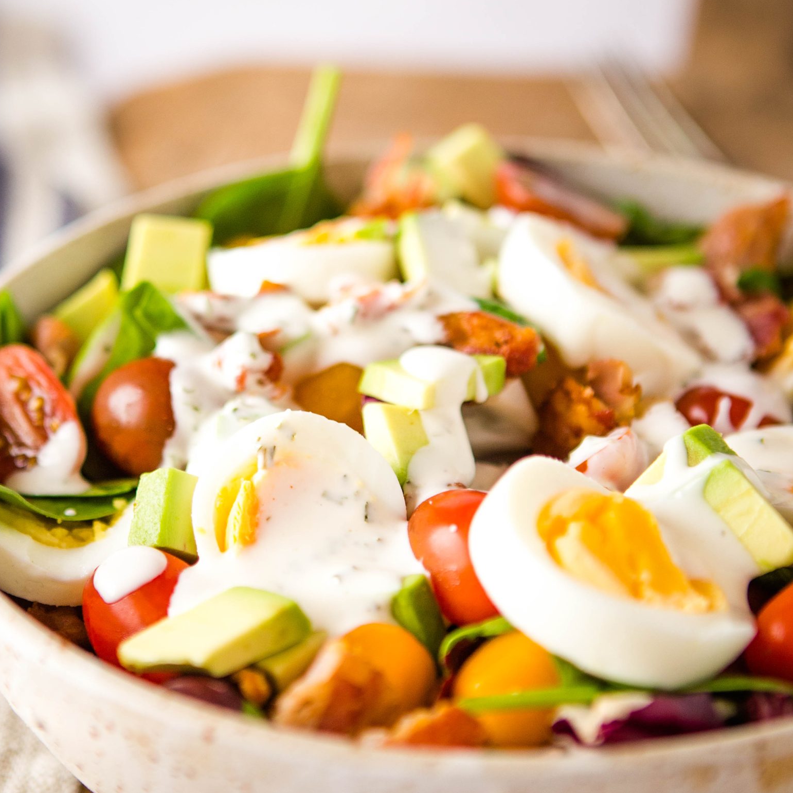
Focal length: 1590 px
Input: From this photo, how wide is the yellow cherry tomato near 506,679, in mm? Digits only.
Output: 20
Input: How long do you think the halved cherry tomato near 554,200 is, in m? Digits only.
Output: 0.038
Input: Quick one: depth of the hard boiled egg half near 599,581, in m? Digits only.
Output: 0.283
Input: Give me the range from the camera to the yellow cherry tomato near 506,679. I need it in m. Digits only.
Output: 0.284
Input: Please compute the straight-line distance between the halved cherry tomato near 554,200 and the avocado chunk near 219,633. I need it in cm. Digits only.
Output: 19.1
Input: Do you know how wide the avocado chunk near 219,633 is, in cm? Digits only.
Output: 1.4
